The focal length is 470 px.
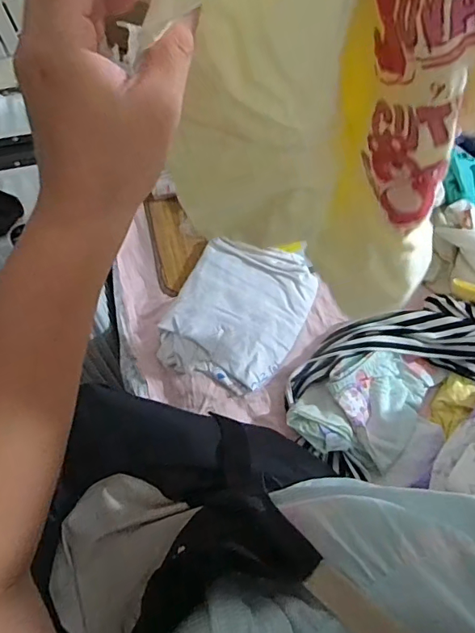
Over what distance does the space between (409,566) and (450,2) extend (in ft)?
0.94

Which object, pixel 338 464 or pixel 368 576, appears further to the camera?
pixel 338 464

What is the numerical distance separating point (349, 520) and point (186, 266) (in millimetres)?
581

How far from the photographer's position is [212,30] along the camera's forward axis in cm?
24.4

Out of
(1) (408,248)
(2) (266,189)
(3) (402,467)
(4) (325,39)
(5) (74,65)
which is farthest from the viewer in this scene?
(3) (402,467)

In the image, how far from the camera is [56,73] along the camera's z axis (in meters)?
0.20

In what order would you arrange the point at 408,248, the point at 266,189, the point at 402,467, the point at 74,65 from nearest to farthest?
the point at 74,65 → the point at 266,189 → the point at 408,248 → the point at 402,467

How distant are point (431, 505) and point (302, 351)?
1.578 ft

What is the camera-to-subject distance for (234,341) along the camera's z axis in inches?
29.25

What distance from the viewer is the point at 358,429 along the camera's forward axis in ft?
2.21

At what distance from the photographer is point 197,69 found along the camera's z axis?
0.863 feet

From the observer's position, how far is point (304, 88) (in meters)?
0.28

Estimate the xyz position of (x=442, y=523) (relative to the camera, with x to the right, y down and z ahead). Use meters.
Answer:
(0.115, 0.116, 0.266)

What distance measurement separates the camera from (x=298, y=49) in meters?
0.25

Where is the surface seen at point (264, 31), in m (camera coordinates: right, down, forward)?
(0.014, -0.146, 0.244)

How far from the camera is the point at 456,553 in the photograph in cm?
24.4

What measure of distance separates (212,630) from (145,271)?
631 millimetres

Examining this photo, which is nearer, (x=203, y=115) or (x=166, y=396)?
(x=203, y=115)

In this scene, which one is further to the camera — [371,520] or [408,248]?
[408,248]

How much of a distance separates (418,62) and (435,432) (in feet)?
1.86

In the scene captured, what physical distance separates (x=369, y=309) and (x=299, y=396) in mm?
223

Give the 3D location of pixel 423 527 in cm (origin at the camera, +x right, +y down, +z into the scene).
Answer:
(10.5, 11.9, 26.8)

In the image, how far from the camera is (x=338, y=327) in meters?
0.76
